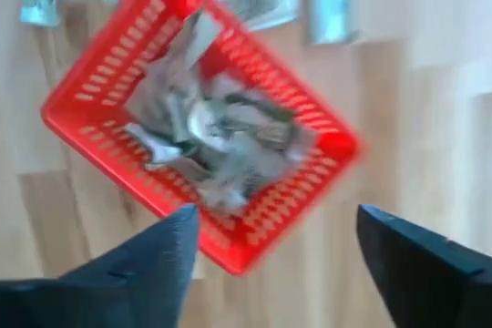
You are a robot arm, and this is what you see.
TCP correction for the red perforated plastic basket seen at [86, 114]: Left: 116 mm; up: 20 mm.
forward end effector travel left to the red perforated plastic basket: 88 mm.
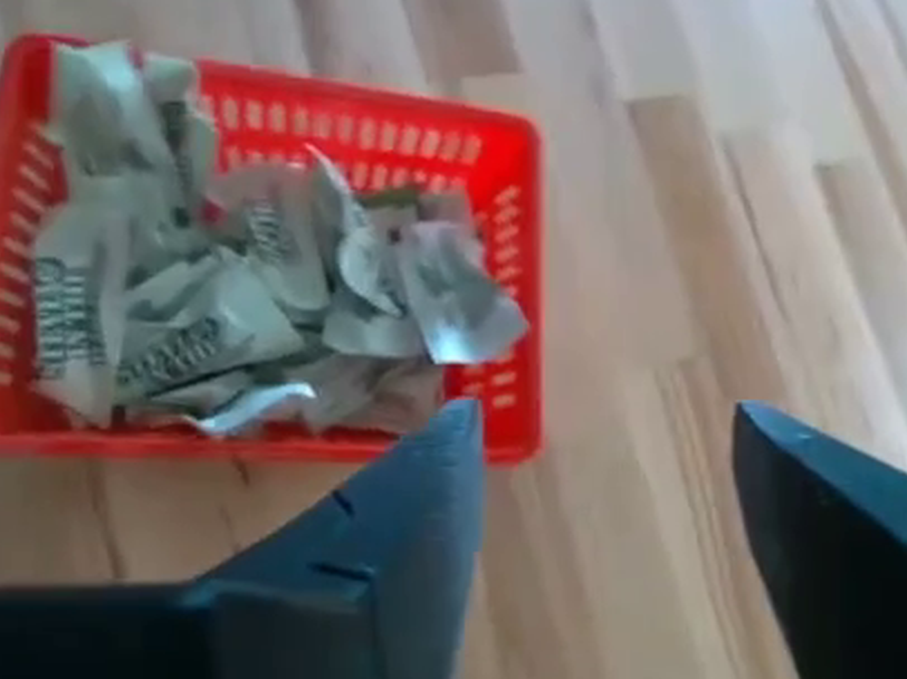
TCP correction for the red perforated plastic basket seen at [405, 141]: Left: 60 mm; up: 20 mm.
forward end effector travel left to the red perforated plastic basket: 155 mm.
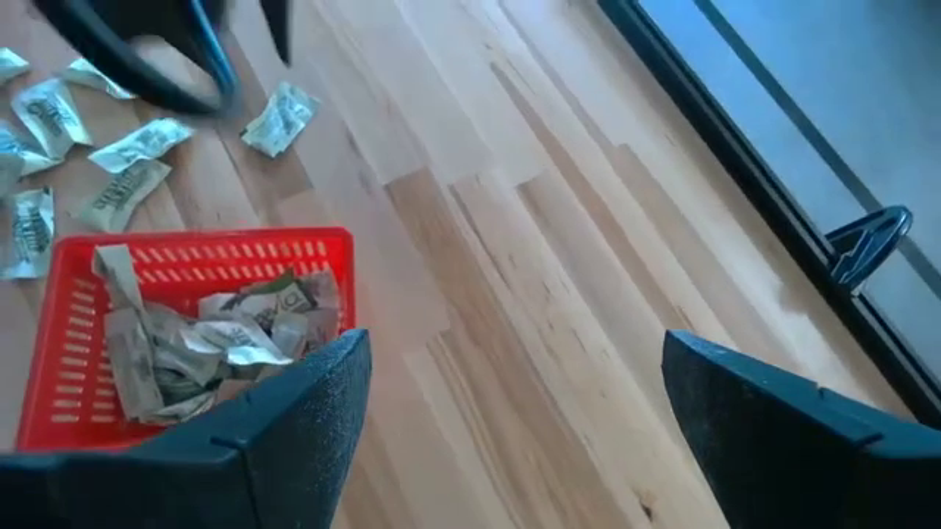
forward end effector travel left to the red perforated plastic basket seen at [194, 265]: 171 mm.
